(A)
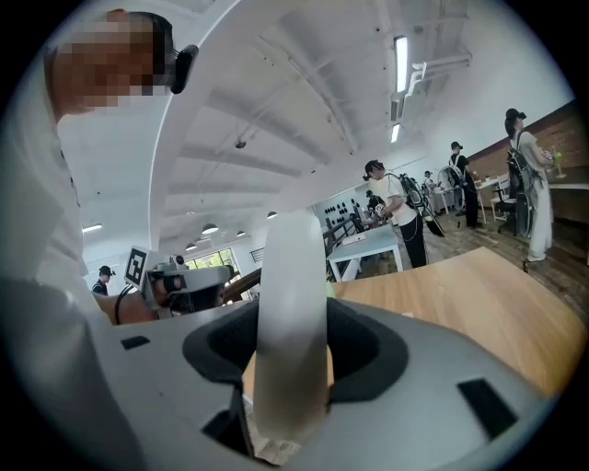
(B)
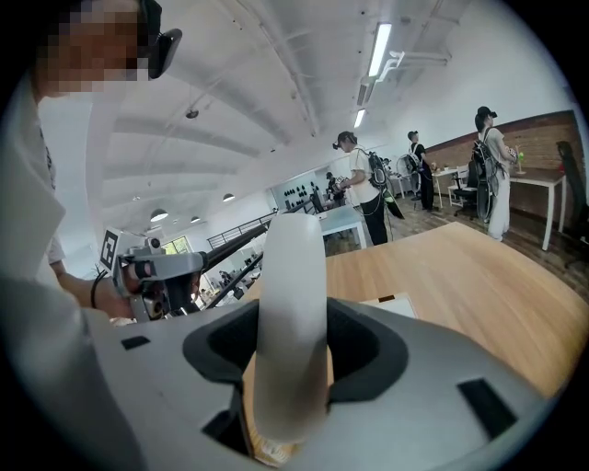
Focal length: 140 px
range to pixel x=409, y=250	1.7 ft.
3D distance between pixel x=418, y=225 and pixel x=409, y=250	7.8 ft.
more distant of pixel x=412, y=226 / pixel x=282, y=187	Pixel x=282, y=187.
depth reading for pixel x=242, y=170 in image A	14.1 ft.
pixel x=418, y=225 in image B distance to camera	6.7 ft.
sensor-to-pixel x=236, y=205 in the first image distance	20.8 ft.
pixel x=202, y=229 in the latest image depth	21.2 ft.
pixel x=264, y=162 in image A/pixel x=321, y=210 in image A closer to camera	Pixel x=264, y=162 in image A.
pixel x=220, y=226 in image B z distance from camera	21.2 ft.
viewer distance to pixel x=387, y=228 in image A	5.8 ft.
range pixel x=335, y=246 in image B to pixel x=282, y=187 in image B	15.6 ft.
